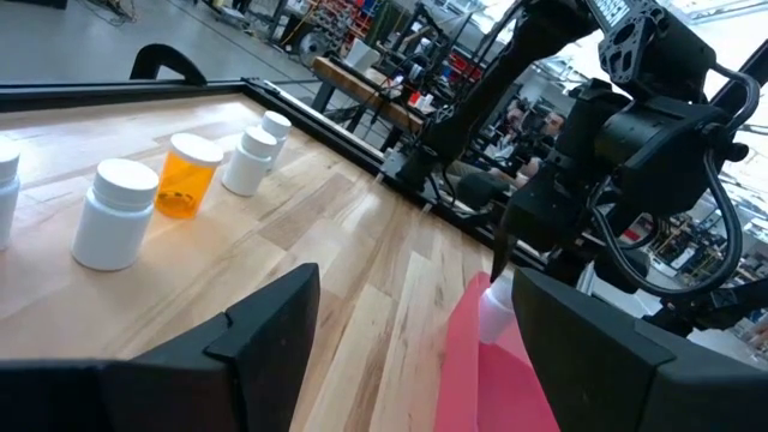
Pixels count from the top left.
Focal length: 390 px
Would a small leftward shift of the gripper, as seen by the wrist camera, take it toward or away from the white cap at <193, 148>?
toward
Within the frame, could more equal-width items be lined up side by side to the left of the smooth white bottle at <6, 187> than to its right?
no
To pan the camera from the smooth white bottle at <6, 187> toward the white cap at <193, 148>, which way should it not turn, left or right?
left
